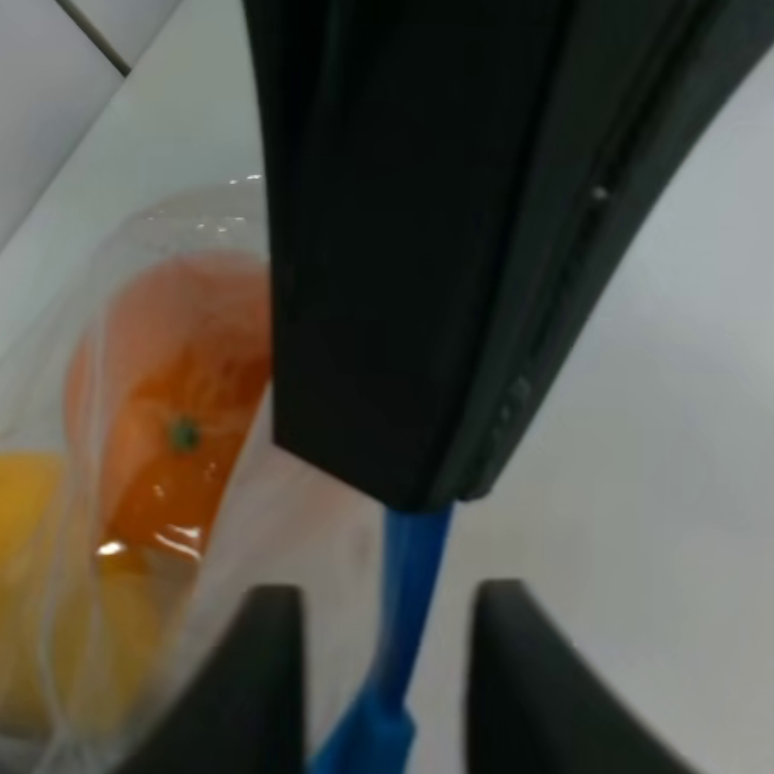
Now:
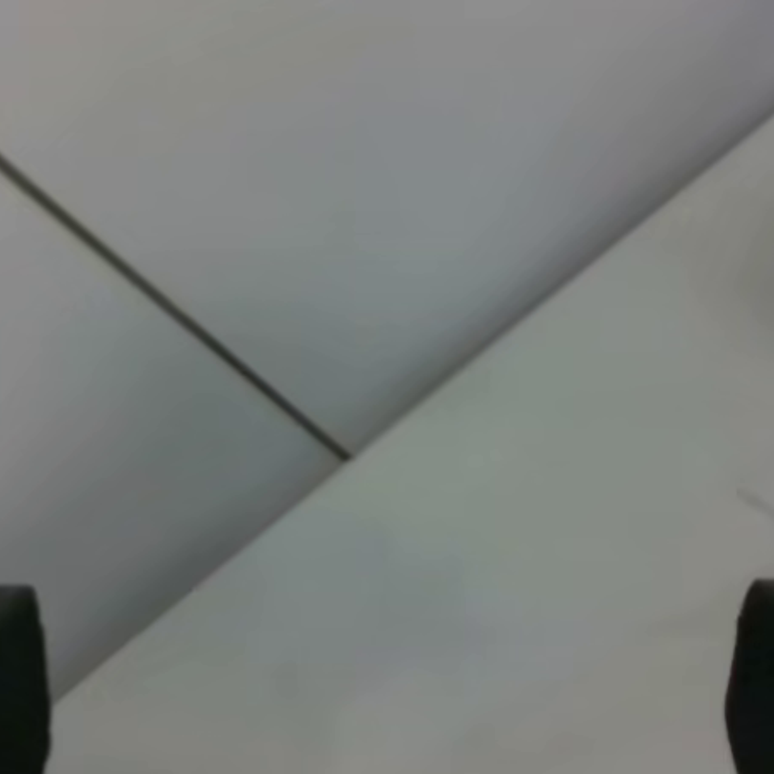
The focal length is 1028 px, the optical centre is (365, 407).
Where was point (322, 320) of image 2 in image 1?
out of view
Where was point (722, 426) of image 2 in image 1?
out of view
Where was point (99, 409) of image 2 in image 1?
out of view
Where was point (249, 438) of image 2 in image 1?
out of view
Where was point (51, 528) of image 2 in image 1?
out of view
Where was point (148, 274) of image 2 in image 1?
out of view
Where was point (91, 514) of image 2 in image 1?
out of view
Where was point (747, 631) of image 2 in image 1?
on the gripper
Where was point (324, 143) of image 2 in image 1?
out of view
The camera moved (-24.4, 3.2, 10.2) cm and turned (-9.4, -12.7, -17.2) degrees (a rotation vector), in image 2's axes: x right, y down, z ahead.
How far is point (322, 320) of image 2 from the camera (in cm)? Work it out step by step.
In image 1: out of view, so can't triangulate
Depth by eye ≈ 40.1 cm
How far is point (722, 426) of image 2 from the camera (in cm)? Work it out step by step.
In image 1: out of view, so can't triangulate
Depth by eye ≈ 31.9 cm
